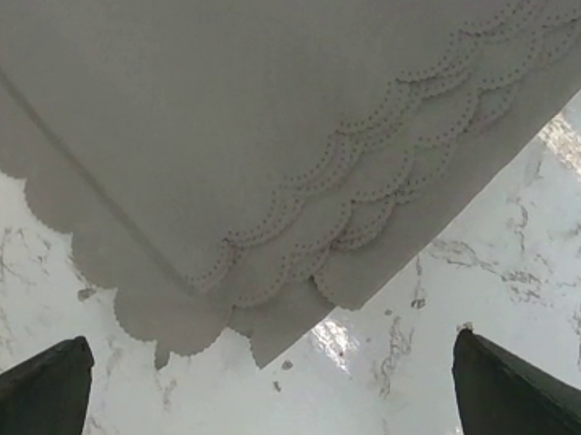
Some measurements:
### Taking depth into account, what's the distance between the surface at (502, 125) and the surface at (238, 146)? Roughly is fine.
12 cm

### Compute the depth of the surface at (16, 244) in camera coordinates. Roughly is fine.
33 cm

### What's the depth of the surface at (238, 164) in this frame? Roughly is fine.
30 cm

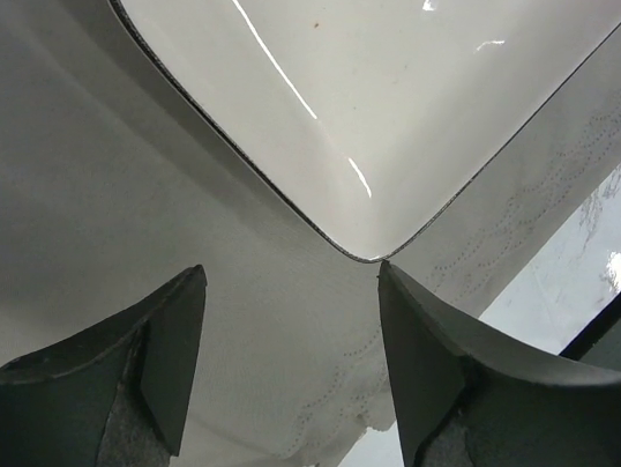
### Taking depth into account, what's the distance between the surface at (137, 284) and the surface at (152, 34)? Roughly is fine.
10 cm

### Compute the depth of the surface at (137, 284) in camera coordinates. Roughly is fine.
18 cm

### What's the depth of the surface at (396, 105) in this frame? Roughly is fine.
19 cm

